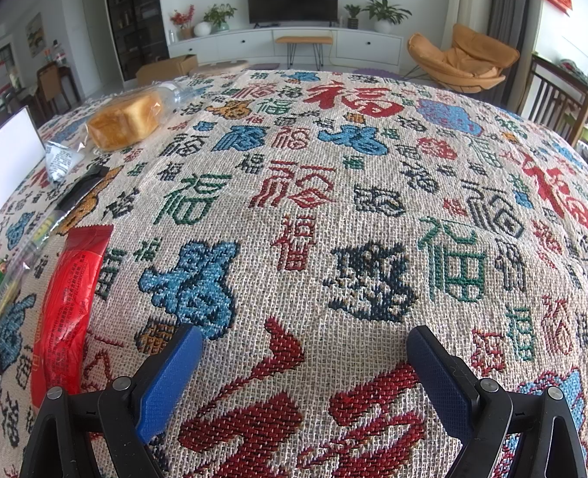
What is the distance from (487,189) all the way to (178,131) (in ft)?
0.96

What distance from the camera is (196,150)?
21.7cm

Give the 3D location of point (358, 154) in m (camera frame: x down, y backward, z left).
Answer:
(-0.067, -0.199, -0.050)

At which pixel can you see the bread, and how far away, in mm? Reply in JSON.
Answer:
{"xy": [127, 118], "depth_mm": 215}

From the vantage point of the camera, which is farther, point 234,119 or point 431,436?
point 234,119

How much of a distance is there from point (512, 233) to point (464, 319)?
0.09m

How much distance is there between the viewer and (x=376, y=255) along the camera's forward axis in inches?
5.36

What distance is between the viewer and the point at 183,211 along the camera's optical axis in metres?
0.16

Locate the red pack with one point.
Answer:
[68, 301]

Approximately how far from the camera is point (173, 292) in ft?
0.42

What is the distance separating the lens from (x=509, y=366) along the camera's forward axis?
90mm

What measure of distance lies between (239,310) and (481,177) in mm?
215

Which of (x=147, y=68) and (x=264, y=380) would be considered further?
(x=147, y=68)

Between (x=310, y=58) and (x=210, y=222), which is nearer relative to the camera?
(x=210, y=222)

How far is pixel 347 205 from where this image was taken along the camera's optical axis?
0.522ft

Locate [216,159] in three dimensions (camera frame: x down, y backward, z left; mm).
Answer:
(-63, -200, 61)

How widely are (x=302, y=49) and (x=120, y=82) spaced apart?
236.4 centimetres

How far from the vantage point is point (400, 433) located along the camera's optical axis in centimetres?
8.1

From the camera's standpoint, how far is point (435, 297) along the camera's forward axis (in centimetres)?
12.0
